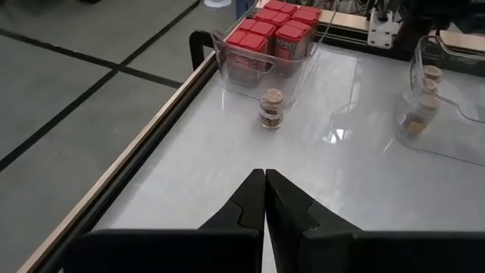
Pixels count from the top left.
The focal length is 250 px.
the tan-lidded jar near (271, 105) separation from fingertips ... 11.2 inches
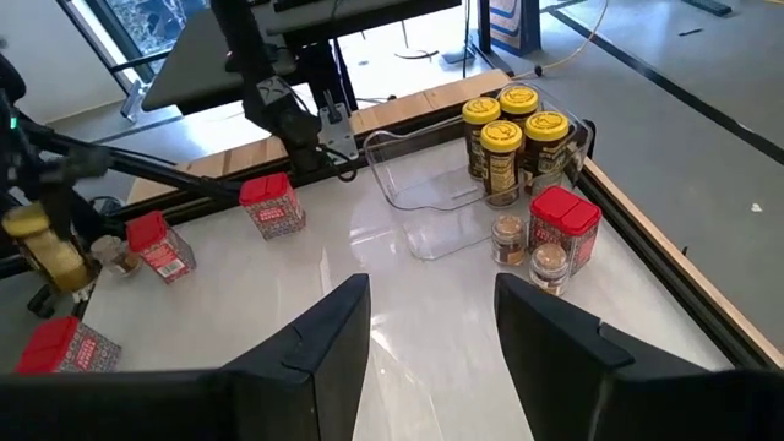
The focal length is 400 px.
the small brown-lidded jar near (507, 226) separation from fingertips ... 14.3 inches
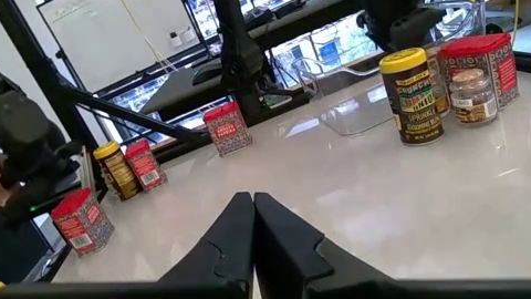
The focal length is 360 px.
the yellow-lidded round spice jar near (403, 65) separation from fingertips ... 14.3 inches
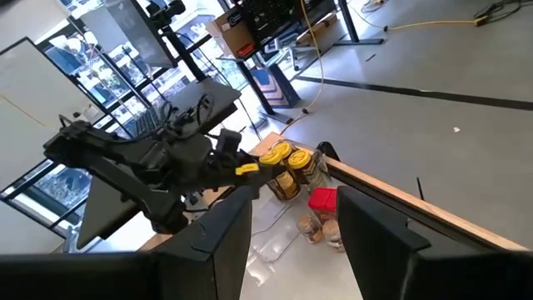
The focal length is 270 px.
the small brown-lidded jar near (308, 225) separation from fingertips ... 17.2 inches
